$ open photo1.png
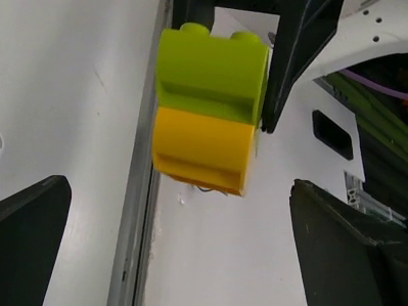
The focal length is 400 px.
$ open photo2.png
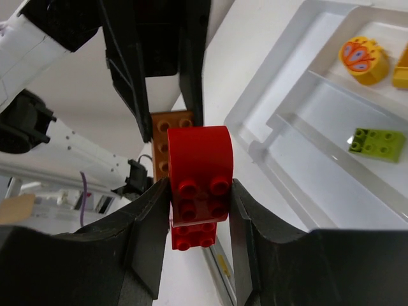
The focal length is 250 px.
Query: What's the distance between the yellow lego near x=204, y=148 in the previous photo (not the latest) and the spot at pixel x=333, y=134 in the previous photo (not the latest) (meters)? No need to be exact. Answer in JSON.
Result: {"result_m": 0.88}
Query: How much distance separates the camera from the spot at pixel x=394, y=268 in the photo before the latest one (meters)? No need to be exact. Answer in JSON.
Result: {"result_m": 0.07}
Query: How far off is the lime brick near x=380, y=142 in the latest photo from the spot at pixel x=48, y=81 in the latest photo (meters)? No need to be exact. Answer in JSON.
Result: {"result_m": 0.77}
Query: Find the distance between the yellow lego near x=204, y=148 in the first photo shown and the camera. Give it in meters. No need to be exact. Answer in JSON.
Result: {"result_m": 0.12}
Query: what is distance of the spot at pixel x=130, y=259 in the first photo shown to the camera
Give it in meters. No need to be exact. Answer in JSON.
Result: {"result_m": 0.48}
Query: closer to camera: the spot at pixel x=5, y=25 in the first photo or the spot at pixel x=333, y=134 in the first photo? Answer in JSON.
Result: {"result": "spot at pixel x=5, y=25 in the first photo"}
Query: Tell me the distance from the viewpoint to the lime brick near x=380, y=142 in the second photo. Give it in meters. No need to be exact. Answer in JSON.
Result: {"result_m": 0.28}
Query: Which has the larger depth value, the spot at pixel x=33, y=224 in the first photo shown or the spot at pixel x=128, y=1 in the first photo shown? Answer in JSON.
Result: {"result": "spot at pixel x=128, y=1 in the first photo shown"}
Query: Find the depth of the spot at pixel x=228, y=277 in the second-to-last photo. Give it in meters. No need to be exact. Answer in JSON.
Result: {"result_m": 0.57}
